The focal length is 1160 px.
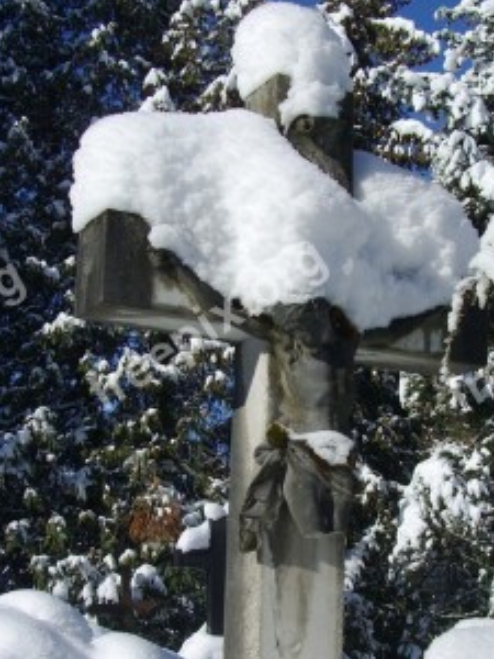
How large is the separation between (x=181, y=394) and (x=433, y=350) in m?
13.2

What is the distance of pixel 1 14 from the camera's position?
2110cm

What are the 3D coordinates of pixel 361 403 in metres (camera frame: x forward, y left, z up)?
(15.55, -1.53, -0.99)

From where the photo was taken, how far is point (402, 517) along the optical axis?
12698mm

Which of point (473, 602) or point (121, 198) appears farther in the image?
point (473, 602)

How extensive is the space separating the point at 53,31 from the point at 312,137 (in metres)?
18.1

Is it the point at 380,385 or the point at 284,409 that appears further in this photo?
the point at 380,385

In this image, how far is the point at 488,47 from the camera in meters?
15.9

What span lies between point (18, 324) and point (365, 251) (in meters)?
16.1

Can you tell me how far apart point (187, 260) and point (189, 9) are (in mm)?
15812

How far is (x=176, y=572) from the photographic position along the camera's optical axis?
1589cm

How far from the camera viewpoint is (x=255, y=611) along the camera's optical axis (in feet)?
11.3

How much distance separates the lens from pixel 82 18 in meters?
21.3

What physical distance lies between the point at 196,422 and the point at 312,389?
12812 mm

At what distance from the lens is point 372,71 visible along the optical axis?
16.6m

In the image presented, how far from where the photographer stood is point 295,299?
139 inches

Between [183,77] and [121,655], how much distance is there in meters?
14.5

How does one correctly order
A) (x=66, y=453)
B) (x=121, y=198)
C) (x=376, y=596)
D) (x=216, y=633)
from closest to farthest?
(x=121, y=198) → (x=216, y=633) → (x=376, y=596) → (x=66, y=453)

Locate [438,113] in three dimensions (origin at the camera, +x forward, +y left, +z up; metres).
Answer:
(14.61, -2.38, 2.68)

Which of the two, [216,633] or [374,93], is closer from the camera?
[216,633]

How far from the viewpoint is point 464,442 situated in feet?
41.5

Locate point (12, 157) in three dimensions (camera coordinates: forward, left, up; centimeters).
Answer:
(1963, 391, 286)

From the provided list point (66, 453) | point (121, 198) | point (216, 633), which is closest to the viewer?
point (121, 198)
